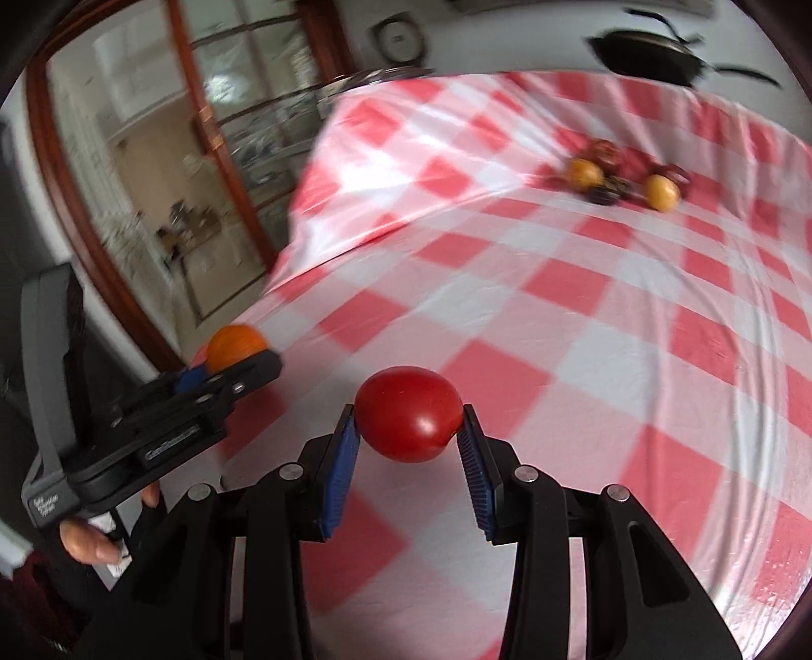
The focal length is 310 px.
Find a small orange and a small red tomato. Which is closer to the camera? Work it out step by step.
Small orange: at (235, 342), depth ≈ 16.8 cm
Small red tomato: at (407, 408), depth ≈ 10.0 cm
Comparison: 10.0 < 16.8
Answer: small red tomato
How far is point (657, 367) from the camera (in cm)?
13.6
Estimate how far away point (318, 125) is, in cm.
133.3
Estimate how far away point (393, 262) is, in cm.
28.3
